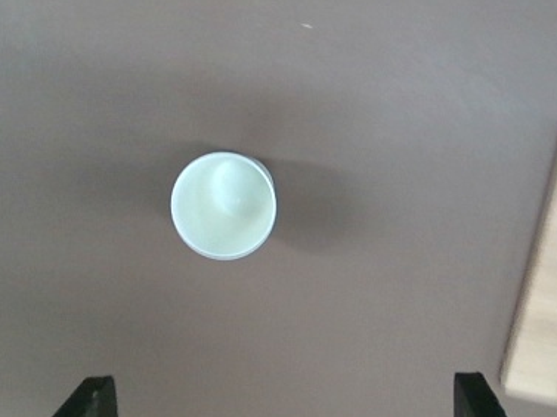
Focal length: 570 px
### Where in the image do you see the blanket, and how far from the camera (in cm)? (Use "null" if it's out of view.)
null

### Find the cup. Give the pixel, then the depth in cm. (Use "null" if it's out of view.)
column 223, row 206, 47.9 cm

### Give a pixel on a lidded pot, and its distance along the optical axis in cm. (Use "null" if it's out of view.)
null

